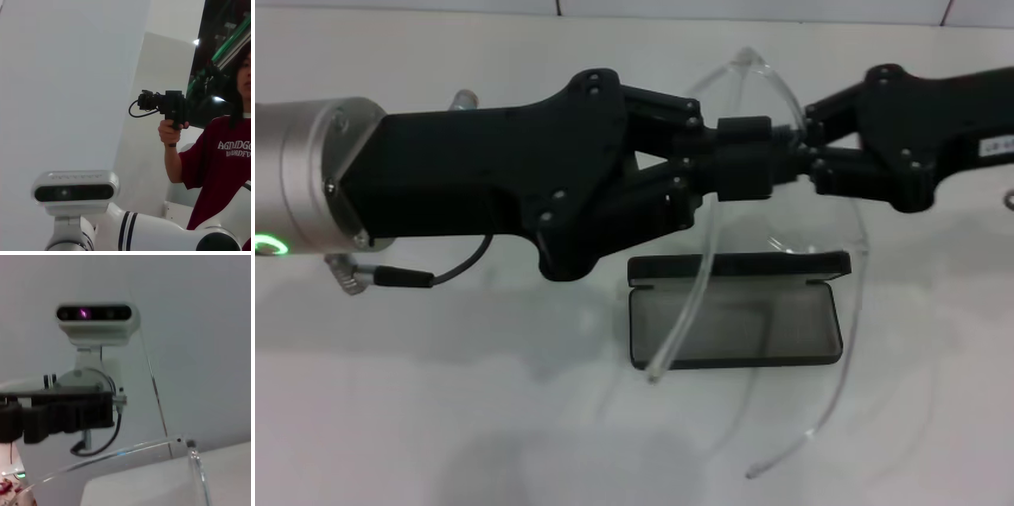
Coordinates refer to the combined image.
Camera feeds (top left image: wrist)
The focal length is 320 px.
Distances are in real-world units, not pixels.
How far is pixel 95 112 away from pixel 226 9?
4260mm

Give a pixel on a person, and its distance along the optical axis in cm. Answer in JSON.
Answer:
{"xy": [245, 151], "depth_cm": 101.5}

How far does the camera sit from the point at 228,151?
105.5cm

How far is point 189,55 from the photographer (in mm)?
2118

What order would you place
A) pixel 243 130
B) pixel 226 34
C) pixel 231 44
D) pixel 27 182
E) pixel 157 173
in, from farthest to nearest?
pixel 226 34
pixel 231 44
pixel 157 173
pixel 243 130
pixel 27 182

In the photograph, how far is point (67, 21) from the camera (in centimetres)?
91.2

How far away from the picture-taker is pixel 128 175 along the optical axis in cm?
199.5

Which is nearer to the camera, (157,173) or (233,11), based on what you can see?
(157,173)

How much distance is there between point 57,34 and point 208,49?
492.5cm

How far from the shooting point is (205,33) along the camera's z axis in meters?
5.170

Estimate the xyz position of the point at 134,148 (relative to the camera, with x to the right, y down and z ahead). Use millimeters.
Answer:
(55, 149, 2026)

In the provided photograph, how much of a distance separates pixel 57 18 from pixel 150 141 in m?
1.248

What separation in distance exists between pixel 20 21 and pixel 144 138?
1274mm

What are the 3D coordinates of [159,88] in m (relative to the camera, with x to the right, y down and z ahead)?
(0.224, -0.238, 2.079)

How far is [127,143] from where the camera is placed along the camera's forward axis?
79.99 inches

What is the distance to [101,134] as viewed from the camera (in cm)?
87.6

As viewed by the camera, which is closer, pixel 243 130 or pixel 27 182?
pixel 27 182

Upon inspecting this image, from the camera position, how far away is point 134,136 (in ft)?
6.690
